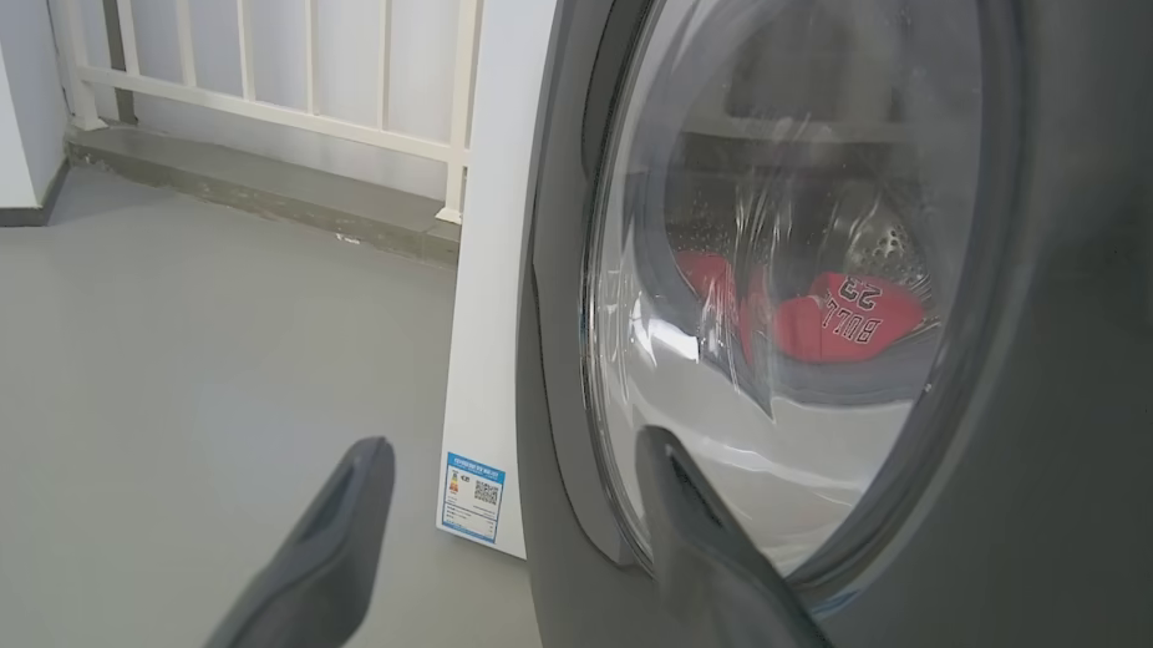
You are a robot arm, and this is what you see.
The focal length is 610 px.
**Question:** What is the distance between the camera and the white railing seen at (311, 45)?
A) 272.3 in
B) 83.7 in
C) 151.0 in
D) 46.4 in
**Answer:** D

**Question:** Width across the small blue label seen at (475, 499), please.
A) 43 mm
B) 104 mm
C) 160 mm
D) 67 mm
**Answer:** D

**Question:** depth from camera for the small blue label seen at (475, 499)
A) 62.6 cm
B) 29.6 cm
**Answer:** A

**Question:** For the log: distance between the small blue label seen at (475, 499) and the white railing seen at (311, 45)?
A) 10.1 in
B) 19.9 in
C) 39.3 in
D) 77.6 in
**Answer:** C

